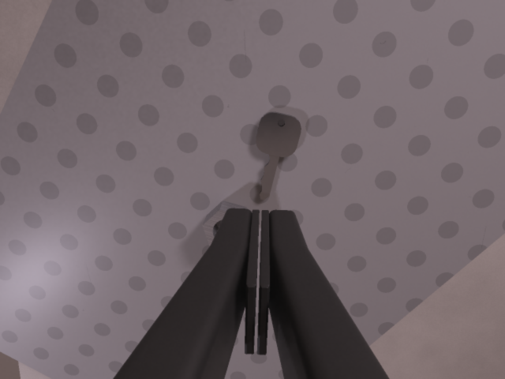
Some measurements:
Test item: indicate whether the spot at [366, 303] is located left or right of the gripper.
Right

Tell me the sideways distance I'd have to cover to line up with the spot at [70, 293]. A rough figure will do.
5 inches to the left

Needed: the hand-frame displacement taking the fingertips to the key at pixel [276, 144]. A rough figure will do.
0 inches to the right, 0 inches up, 4 inches forward

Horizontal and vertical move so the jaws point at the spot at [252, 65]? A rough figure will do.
0 inches to the left, 2 inches up

